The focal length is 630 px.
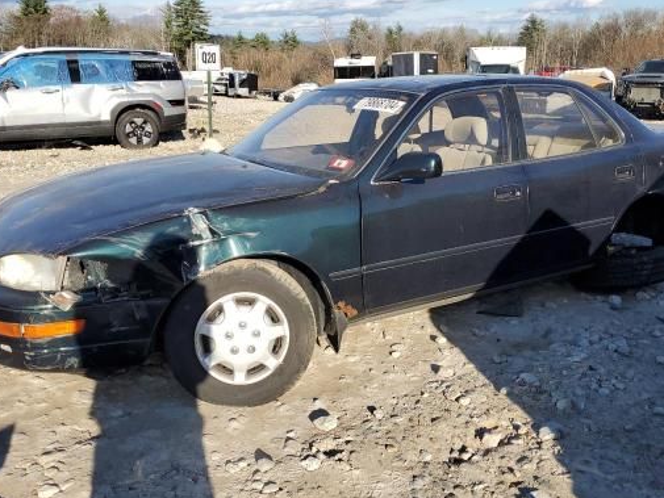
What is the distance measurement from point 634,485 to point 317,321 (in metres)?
1.67

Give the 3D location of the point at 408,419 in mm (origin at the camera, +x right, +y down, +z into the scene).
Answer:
(378, 846, 3162)

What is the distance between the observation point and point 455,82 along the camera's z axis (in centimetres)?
399

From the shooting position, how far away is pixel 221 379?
3172mm

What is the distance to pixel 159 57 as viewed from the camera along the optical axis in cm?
1322

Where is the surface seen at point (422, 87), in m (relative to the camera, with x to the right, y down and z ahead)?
(0.56, -1.00, 3.89)

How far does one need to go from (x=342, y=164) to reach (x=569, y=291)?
2291 mm

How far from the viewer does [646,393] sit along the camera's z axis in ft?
11.1

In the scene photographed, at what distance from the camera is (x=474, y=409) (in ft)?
10.7

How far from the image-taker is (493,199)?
12.5 ft

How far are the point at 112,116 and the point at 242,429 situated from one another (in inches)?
421

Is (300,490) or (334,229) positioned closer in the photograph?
(300,490)

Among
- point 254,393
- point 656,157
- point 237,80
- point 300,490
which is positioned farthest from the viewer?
point 237,80

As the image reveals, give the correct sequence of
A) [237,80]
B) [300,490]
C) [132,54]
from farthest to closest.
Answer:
[237,80], [132,54], [300,490]

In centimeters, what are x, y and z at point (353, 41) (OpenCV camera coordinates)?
(206, -2035, 6135)

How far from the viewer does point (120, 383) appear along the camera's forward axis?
349 cm

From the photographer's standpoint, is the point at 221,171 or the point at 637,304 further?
the point at 637,304

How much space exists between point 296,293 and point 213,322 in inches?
17.0

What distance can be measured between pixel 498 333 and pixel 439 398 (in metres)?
0.93

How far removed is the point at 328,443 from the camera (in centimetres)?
296

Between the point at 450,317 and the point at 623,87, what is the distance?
18.9m

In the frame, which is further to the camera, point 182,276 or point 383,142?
point 383,142

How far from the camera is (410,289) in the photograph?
3628mm
